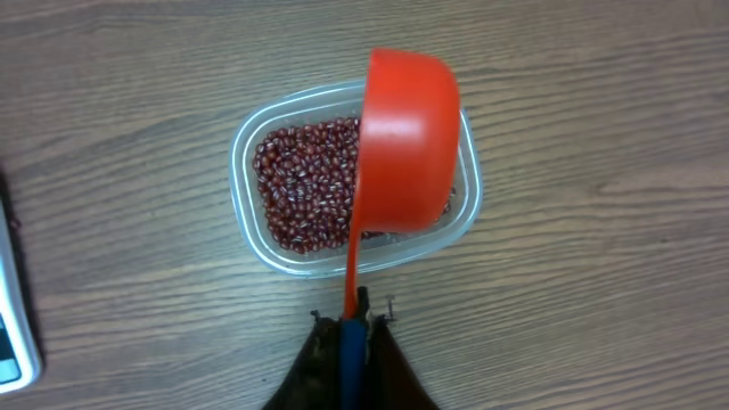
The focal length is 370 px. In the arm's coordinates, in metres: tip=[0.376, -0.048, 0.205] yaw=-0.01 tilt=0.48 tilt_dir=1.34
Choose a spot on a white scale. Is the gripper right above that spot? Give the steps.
White scale: at (18, 351)
Spot straight below the gripper: (336, 265)
Offset right in the image ≈ -0.224 m
Offset up in the image ≈ -0.067 m
Image right, in the arm's axes = (cos(yaw), sin(yaw)) = (cos(-0.01), sin(-0.01)) = (1.000, -0.010)
Image up, in the arm's axes = (-sin(yaw), cos(yaw)) = (0.010, 1.000)
Move = offset right × image right + offset up × image up = -0.224 × (1.000, -0.010) + (-0.067) × (0.010, 1.000) = (-0.225, -0.065) m
Target = tip + move = (0.376, -0.048) + (-0.225, -0.065) = (0.151, -0.113) m
Distance to move = √((-0.225)² + (-0.065)²) = 0.234 m
Lined up (within 0.02 m)? 0.234 ≥ 0.02, so no
